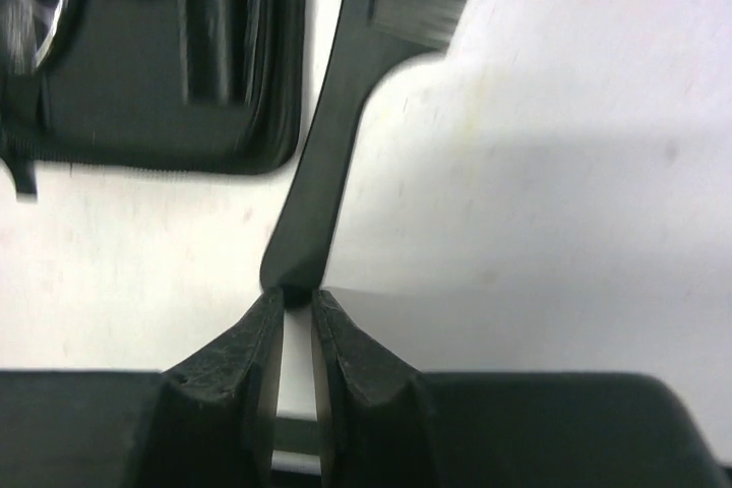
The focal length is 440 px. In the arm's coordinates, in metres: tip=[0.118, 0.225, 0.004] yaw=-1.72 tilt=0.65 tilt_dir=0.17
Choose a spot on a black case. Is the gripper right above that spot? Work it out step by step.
Black case: at (127, 102)
Where the gripper would land: (297, 296)
Offset right in the image ≈ -0.056 m
Offset up in the image ≈ 0.064 m
Image right, in the arm's axes = (cos(yaw), sin(yaw)) = (cos(-1.72), sin(-1.72)) = (-0.149, -0.989)
Image up, in the arm's axes = (-sin(yaw), cos(yaw)) = (0.989, -0.149)
Move = offset right · image right + offset up · image up = -0.056 · (-0.149, -0.989) + 0.064 · (0.989, -0.149) = (0.072, 0.046) m
Goal = tip + move = (0.118, 0.225) + (0.072, 0.046) = (0.190, 0.271) m
Distance to move = √(0.072² + 0.046²) = 0.085 m
Lined up (within 0.02 m)? 0.085 ≥ 0.02, so no
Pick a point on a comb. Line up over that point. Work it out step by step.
Comb: at (390, 31)
Where the gripper would land: (297, 296)
Offset right in the image ≈ 0.027 m
Offset up in the image ≈ 0.083 m
Image right, in the arm's axes = (cos(yaw), sin(yaw)) = (cos(-1.72), sin(-1.72)) = (-0.149, -0.989)
Image up, in the arm's axes = (-sin(yaw), cos(yaw)) = (0.989, -0.149)
Move = offset right · image right + offset up · image up = 0.027 · (-0.149, -0.989) + 0.083 · (0.989, -0.149) = (0.078, -0.039) m
Goal = tip + move = (0.118, 0.225) + (0.078, -0.039) = (0.196, 0.186) m
Distance to move = √(0.078² + (-0.039)²) = 0.087 m
Already lined up (within 0.02 m)? 0.087 ≥ 0.02, so no
